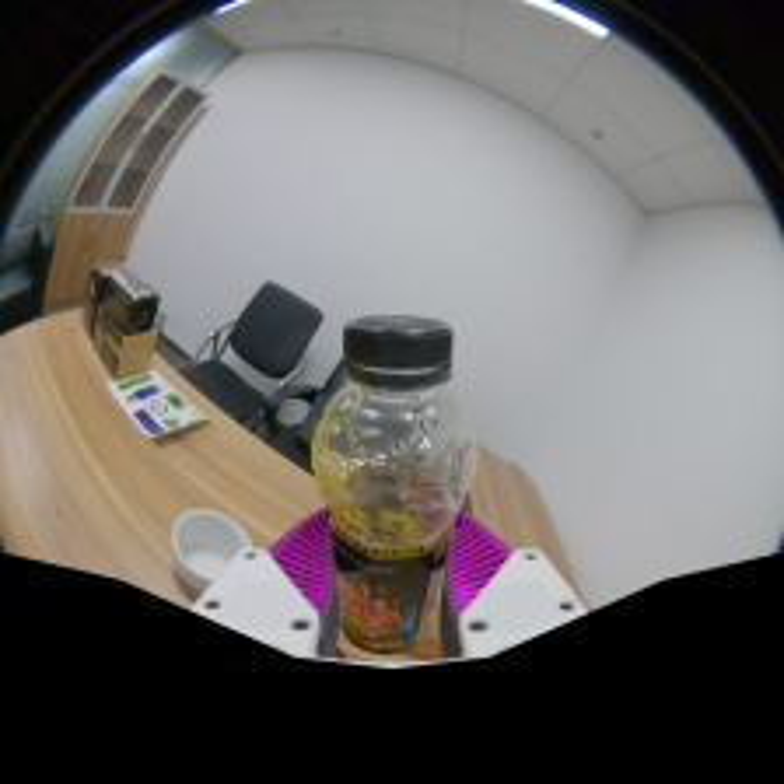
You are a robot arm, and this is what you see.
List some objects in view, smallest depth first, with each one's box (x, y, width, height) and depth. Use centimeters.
- white cup: [172, 511, 80, 84]; 27.7 cm
- black office chair: [262, 360, 81, 112]; 111.2 cm
- black office chair: [182, 284, 140, 146]; 134.4 cm

